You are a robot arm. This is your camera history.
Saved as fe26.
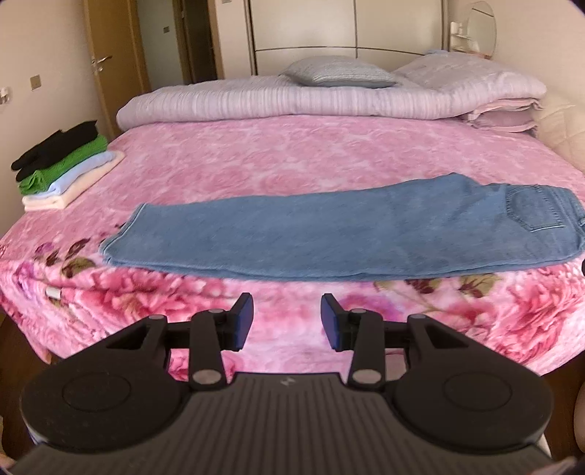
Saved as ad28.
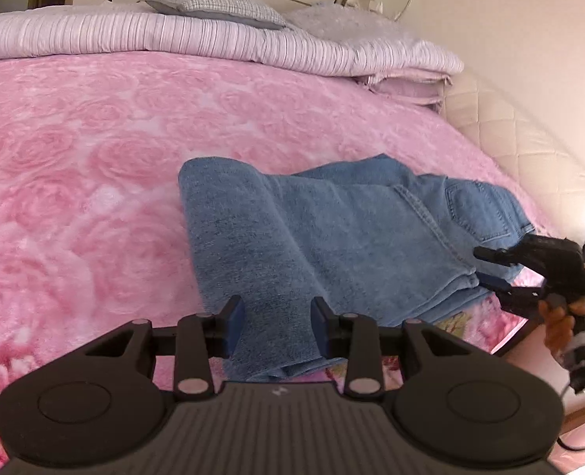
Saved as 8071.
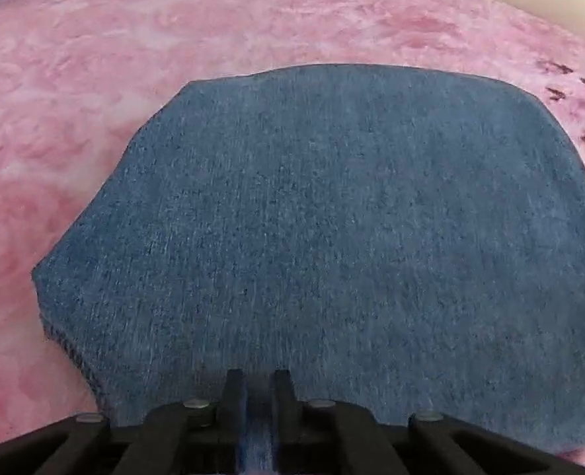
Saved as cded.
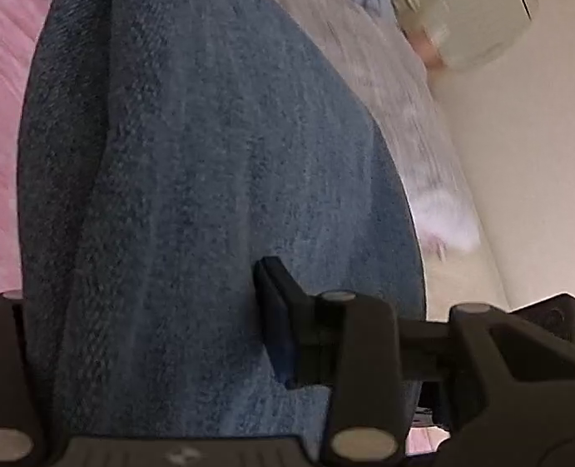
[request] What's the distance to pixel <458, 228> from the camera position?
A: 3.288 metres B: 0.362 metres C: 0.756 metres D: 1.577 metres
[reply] D
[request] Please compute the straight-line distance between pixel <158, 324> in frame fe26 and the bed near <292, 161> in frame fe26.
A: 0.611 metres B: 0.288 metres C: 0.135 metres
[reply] A
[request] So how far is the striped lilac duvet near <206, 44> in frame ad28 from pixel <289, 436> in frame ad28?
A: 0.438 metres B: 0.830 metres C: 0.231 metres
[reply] B
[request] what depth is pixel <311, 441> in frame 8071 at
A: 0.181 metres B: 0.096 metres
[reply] B
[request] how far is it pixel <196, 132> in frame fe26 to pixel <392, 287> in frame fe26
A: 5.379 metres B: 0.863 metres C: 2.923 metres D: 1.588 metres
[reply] B
